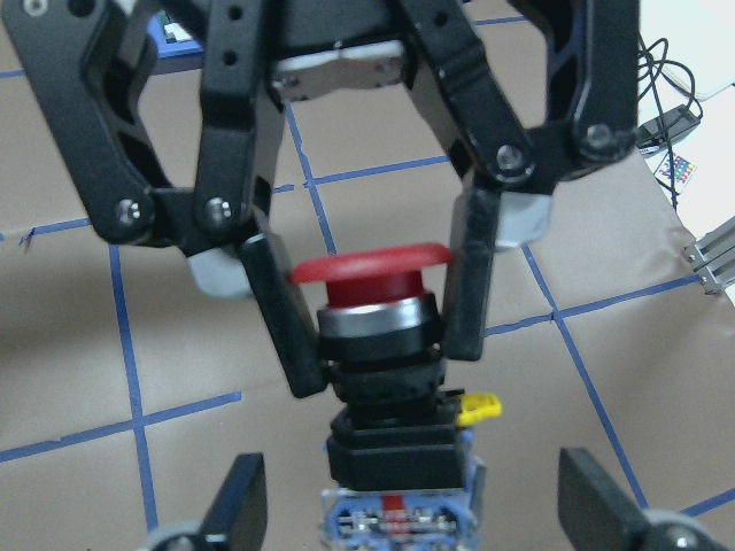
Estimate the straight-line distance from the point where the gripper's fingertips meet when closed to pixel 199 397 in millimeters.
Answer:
432

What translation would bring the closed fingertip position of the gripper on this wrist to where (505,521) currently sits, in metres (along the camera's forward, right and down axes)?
(0.373, 0.124, 0.189)

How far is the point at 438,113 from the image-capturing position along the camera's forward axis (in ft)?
0.390

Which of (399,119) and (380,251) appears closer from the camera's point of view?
(380,251)

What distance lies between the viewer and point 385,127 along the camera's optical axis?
72.3 centimetres

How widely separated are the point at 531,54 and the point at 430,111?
2.599 feet

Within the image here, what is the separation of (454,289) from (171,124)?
649 millimetres

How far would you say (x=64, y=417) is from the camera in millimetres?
520

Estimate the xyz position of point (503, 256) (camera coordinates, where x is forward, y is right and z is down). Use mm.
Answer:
(663, 166, -24)

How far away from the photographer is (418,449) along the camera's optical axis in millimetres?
129

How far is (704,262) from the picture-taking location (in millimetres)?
677

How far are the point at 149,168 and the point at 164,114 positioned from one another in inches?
24.53

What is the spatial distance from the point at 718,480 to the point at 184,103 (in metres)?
0.776

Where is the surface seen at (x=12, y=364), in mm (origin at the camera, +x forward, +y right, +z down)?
(534, -359, 89)

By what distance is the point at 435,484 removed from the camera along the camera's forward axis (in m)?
0.130

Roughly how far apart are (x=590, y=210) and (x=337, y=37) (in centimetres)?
66.9

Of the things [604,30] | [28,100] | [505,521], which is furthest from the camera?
[28,100]

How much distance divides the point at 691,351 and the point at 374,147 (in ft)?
1.532

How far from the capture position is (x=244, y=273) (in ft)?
0.392

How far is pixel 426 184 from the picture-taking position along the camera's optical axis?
692 mm

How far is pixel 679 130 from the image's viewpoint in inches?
36.21

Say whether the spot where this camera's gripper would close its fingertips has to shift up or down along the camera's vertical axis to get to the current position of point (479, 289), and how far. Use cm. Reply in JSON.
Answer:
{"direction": "up", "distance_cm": 5.4}

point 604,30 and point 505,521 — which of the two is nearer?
point 604,30

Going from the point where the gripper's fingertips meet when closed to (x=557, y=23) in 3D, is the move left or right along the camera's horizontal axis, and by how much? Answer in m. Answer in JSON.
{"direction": "right", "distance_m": 0.031}

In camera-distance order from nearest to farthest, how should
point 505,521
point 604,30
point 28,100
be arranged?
point 604,30 < point 505,521 < point 28,100

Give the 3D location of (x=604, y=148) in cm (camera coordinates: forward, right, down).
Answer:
(11.2, 4.9, -2.7)

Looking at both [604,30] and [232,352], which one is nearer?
[604,30]
